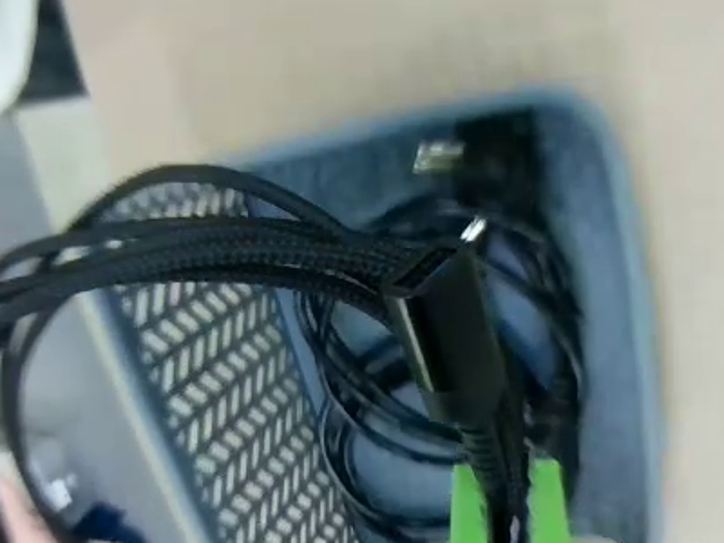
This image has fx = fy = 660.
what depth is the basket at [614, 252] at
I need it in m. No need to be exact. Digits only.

0.30

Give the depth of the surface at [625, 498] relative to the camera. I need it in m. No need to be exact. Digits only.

0.34

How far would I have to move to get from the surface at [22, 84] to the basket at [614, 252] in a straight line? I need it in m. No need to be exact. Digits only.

0.39

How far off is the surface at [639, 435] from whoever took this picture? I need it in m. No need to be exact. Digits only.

0.33

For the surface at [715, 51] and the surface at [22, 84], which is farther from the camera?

surface at [22, 84]

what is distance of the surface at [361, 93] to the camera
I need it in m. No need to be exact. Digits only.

0.33

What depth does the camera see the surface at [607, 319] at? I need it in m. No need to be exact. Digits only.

0.32

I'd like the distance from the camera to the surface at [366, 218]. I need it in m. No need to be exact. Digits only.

0.35

